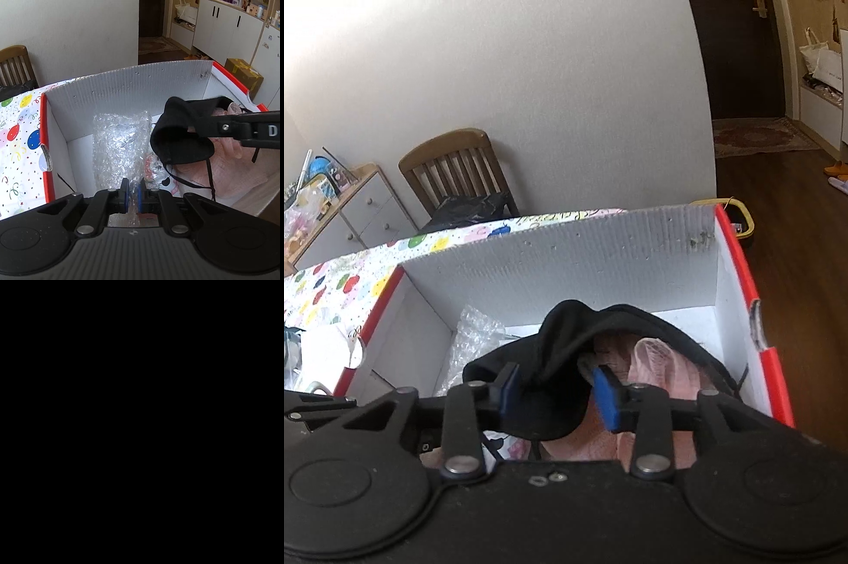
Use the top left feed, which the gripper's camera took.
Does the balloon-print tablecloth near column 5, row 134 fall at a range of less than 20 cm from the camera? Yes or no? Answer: No
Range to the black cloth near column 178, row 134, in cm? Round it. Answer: 17 cm
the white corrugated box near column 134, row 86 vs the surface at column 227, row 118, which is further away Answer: The white corrugated box near column 134, row 86
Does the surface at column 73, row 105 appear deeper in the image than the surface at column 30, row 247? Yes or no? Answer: Yes
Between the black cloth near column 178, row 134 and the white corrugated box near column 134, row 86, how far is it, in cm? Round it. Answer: 10 cm
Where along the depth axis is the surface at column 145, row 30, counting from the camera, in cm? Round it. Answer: 221 cm
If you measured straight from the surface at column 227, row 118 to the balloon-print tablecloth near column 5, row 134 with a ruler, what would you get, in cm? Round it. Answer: 37 cm
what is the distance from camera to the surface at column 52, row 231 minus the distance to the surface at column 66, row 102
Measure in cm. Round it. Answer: -14 cm
